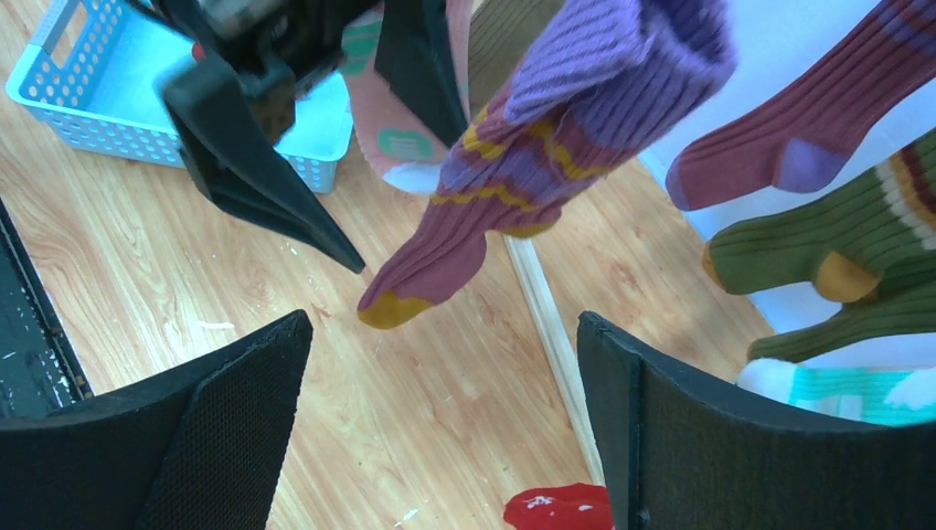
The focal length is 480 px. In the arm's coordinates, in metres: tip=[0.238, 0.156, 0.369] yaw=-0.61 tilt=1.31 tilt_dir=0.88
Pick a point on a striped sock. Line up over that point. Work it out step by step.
Striped sock: at (862, 394)
Going straight down, the gripper lands at: (353, 428)
Gap right in the picture ≈ 0.292 m
Gap up in the picture ≈ 0.004 m
Picture right, in the arm's axes = (cos(yaw), sin(yaw)) = (cos(-0.61), sin(-0.61)) = (0.820, -0.573)
Picture up, in the arm's axes = (-sin(yaw), cos(yaw)) = (0.573, 0.820)
Move = gap right * picture right + gap up * picture up = 0.292 * (0.820, -0.573) + 0.004 * (0.573, 0.820) = (0.242, -0.164) m
New position = tip + move = (0.238, 0.156) + (0.242, -0.164) = (0.480, -0.008) m
Distance to move = sqrt(0.242^2 + (-0.164)^2) = 0.292 m
Lined up before the move (within 0.02 m)? 0.292 >= 0.02, so no
